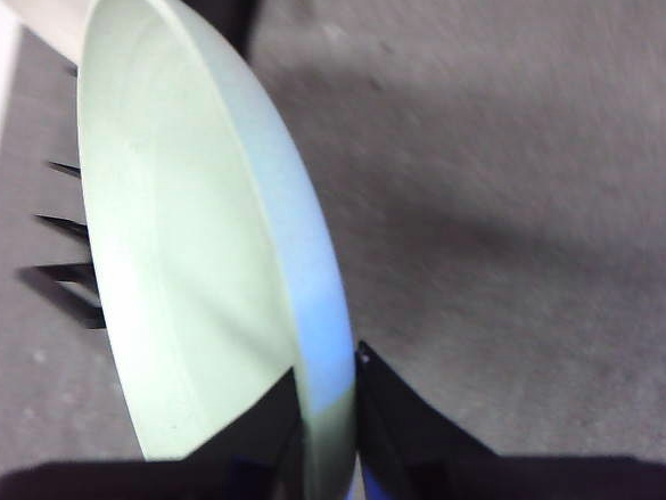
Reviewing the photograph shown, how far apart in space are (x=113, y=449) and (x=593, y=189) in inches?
18.53

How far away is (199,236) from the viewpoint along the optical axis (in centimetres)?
20.1

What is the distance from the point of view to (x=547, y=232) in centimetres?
26.6

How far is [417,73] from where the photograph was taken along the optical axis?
12.58 inches

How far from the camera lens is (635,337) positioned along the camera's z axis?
0.792 feet

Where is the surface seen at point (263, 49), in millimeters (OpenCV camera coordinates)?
(-54, -155, 403)

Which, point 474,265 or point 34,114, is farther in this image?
point 34,114

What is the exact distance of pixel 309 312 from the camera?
0.324 feet

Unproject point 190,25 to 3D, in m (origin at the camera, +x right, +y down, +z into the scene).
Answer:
(-0.031, -0.049, 0.115)

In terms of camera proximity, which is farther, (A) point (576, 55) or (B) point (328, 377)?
(A) point (576, 55)

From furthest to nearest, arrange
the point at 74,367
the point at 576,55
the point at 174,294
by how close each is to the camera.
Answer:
1. the point at 74,367
2. the point at 576,55
3. the point at 174,294

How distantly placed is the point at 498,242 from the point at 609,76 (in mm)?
97

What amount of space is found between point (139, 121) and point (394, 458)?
169 millimetres

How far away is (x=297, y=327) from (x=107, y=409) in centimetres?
48.4

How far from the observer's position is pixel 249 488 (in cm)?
6.6

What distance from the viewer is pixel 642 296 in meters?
0.241

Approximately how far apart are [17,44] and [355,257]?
22.42 inches

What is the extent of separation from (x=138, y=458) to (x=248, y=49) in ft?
1.203

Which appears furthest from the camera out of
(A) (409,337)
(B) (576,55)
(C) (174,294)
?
(A) (409,337)

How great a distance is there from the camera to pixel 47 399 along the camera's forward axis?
57.8 centimetres

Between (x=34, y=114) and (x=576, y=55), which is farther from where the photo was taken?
(x=34, y=114)

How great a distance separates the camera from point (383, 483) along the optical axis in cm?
9.5

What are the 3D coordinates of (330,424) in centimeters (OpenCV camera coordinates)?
(0.0, 3.4, 10.1)
